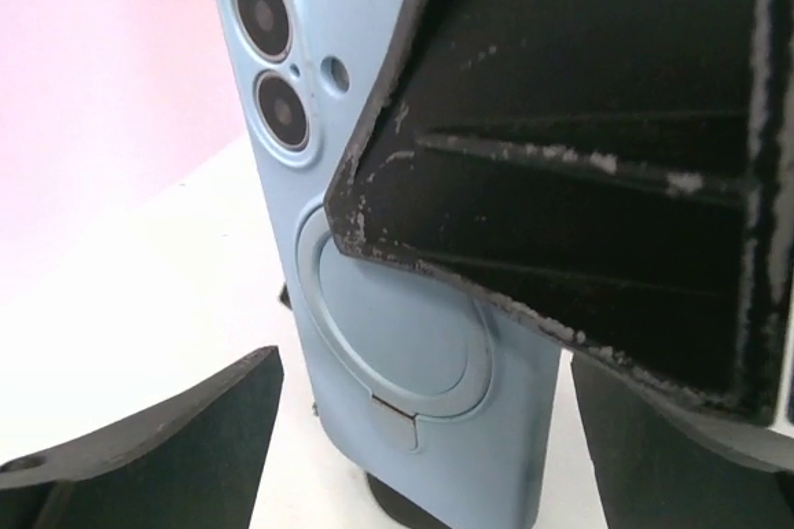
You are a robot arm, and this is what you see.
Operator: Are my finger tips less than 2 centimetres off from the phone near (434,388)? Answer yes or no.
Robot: No
